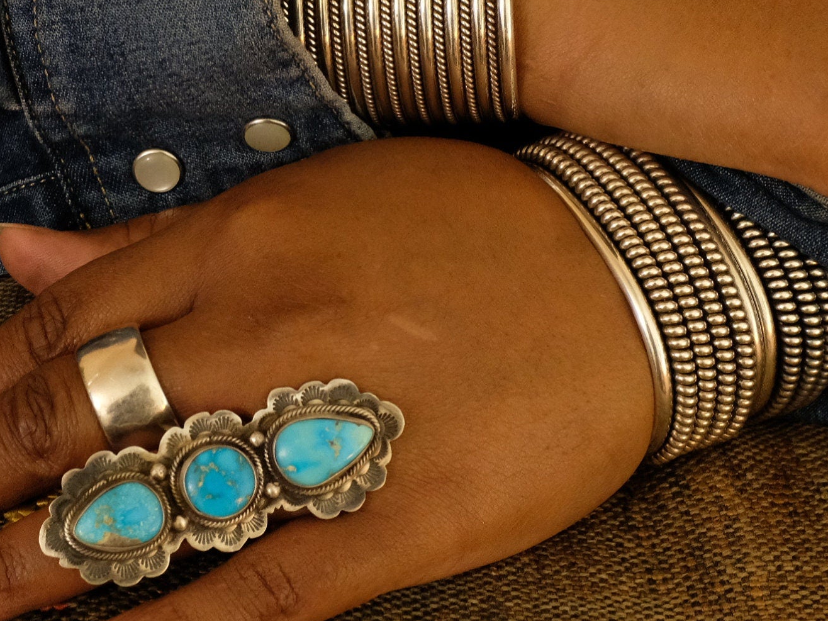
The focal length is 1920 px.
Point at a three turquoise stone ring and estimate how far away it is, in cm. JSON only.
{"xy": [219, 481], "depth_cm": 35.4}
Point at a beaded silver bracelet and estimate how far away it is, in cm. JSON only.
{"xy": [699, 292], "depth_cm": 38.1}
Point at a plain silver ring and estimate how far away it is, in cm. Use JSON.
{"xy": [123, 385], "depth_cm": 36.2}
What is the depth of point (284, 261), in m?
0.375
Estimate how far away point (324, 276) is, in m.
0.372
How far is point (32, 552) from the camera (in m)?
0.356
